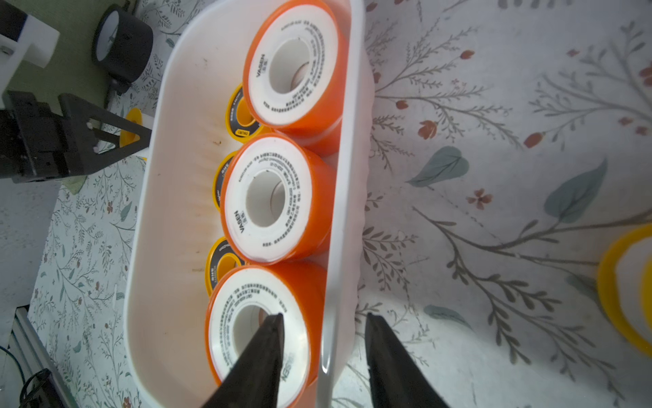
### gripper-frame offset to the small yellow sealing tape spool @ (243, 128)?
Left by 7.1cm; up by 5.1cm; forward by 14.0cm

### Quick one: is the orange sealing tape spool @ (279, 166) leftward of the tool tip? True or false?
True

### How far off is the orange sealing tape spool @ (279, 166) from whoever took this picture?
13.2cm

